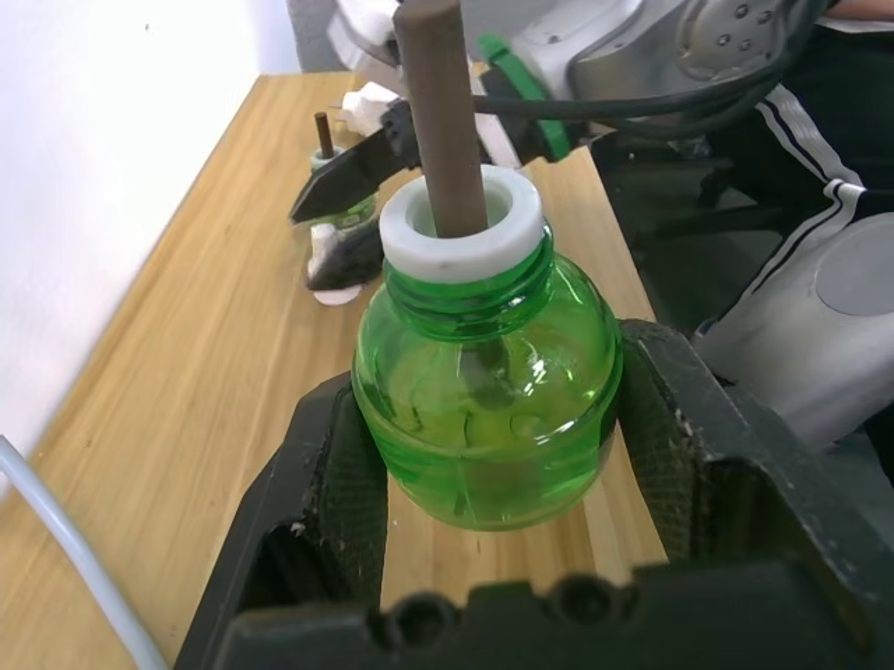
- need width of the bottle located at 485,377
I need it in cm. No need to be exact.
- 4 cm
